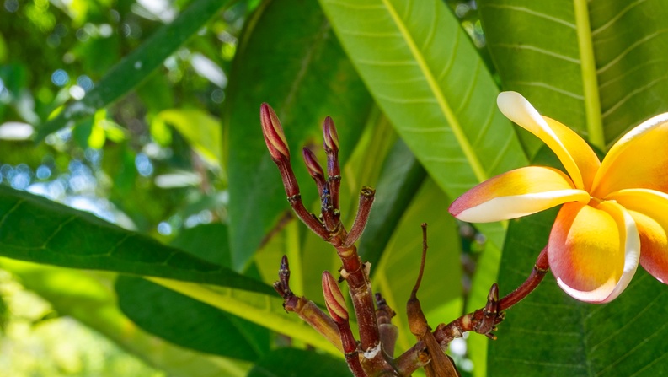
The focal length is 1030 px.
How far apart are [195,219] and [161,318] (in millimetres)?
661

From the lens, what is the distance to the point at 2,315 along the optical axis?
7.50 feet

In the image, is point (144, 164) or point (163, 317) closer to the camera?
point (163, 317)

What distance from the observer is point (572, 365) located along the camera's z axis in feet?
1.04

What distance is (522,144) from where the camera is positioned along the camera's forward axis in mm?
373

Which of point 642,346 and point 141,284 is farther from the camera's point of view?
point 141,284

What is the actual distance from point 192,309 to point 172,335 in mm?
14

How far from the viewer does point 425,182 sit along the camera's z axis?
455 mm

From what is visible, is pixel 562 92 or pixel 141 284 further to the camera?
pixel 141 284

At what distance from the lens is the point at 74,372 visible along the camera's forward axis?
12.1 metres

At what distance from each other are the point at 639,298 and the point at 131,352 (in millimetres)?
297

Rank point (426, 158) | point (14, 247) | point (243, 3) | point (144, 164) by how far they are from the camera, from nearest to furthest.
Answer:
1. point (14, 247)
2. point (426, 158)
3. point (243, 3)
4. point (144, 164)

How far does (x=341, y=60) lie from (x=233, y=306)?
5.0 inches

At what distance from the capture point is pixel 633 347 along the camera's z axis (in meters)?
0.31

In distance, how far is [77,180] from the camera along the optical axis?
2.91 metres

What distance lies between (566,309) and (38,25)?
2.42 metres

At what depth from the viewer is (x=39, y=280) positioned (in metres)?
0.49

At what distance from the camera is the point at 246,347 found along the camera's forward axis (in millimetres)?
454

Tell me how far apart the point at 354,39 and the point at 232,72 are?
0.12 metres

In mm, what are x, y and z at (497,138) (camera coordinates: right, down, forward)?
(55, -17, 348)

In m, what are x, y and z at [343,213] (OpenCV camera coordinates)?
(0.00, 0.01, 0.48)

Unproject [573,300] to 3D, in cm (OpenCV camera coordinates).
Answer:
(7, 3, 33)

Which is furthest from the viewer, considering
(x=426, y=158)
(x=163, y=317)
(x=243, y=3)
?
(x=243, y=3)
